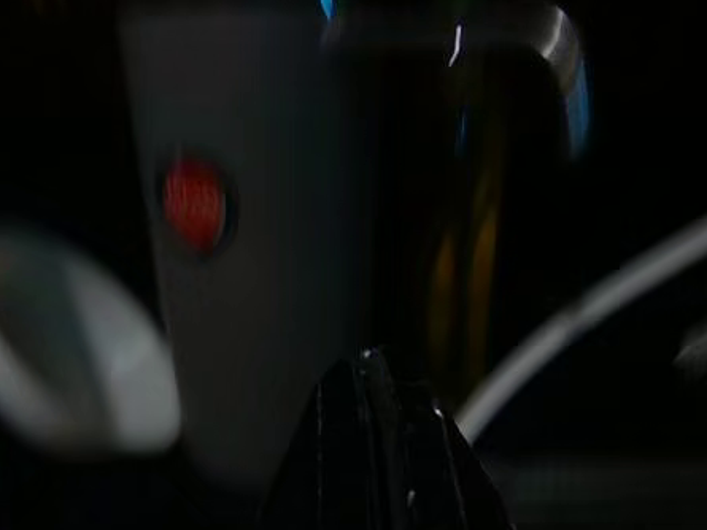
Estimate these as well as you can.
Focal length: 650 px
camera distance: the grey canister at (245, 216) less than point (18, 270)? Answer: Yes.
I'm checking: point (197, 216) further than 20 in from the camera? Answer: No.
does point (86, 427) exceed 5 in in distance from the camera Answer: Yes.
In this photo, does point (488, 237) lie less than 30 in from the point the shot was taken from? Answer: Yes.
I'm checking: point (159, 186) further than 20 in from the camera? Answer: No.
